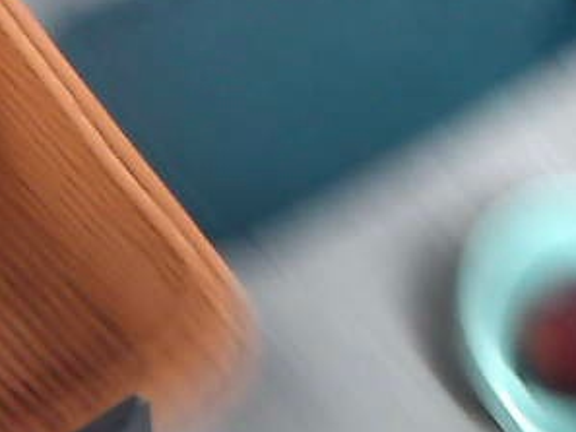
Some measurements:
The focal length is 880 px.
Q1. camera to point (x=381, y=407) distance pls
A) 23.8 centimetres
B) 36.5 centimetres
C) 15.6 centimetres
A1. B

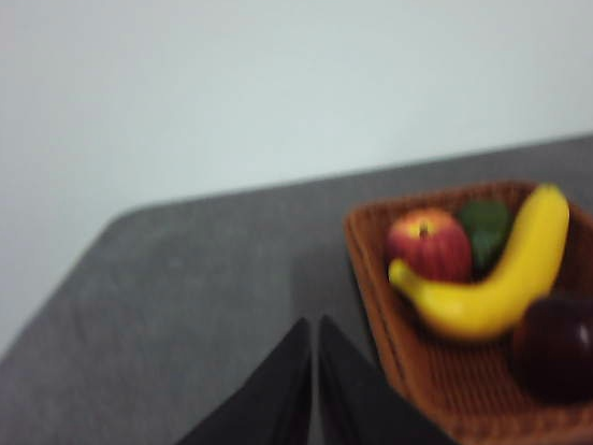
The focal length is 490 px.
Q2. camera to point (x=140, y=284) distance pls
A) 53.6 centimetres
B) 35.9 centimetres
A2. A

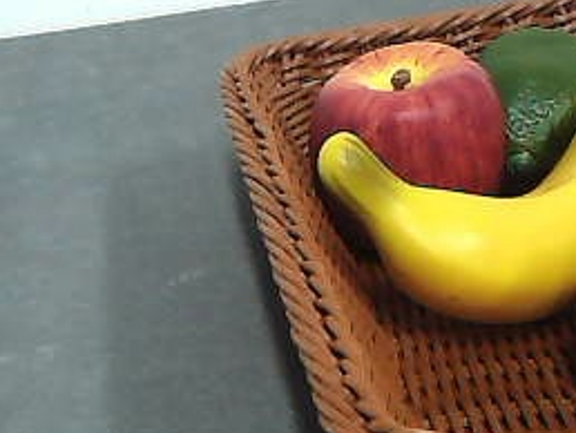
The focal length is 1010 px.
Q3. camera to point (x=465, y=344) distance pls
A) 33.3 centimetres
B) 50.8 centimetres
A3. A

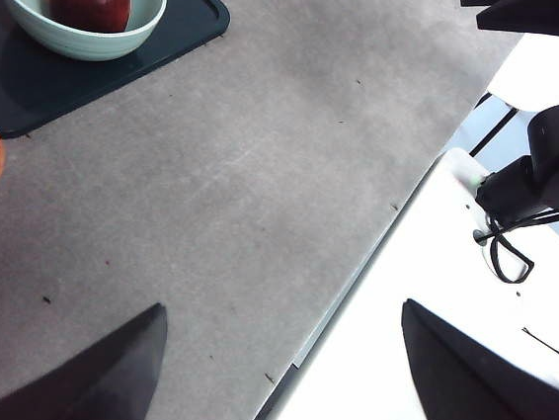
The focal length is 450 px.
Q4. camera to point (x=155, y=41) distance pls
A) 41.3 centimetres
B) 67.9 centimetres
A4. A

